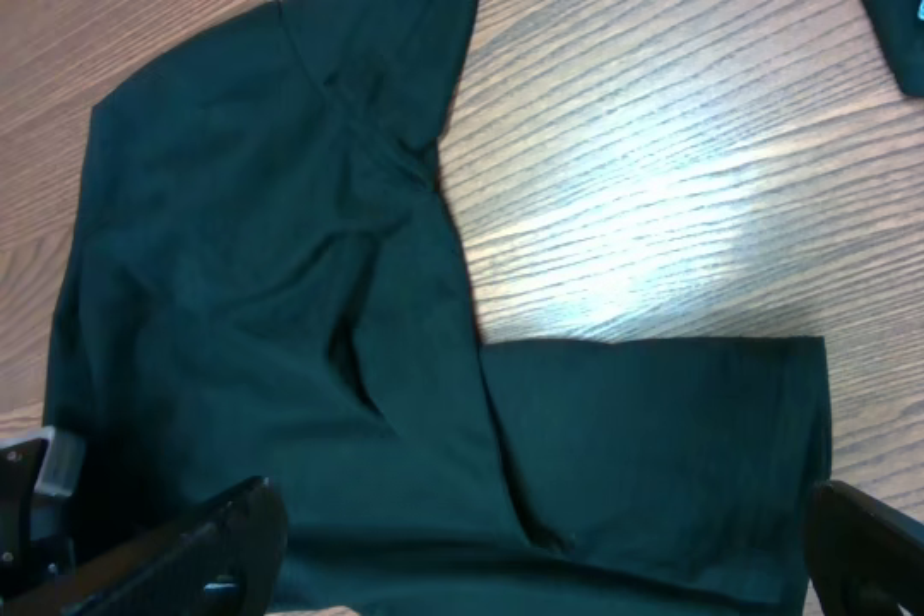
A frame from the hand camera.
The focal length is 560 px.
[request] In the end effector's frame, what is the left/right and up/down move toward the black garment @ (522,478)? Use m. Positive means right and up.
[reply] [-0.01, -0.17]
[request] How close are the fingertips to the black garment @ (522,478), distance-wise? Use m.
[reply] 0.27
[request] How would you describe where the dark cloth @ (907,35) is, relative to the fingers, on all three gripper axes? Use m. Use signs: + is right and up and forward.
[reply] [0.19, 0.08, 0.25]
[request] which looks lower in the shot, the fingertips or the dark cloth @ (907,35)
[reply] the fingertips
